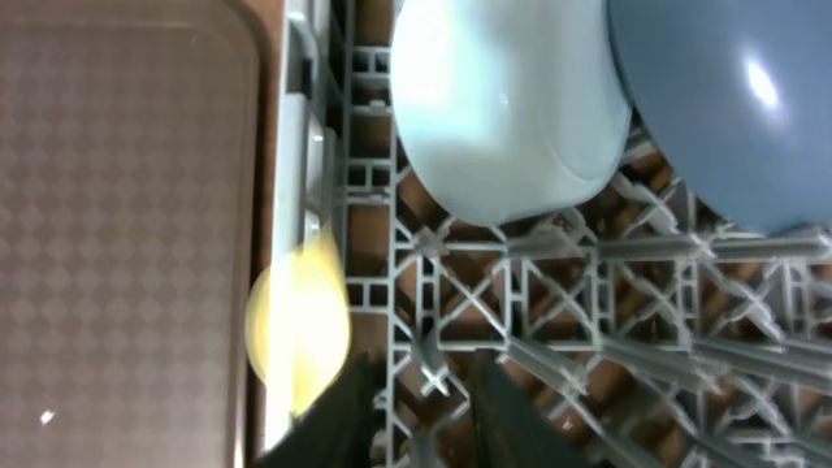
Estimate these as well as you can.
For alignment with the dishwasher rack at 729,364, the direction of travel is right.
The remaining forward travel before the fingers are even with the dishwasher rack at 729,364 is 0.101 m.
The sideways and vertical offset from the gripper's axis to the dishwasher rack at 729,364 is 0.167 m right and 0.084 m down.
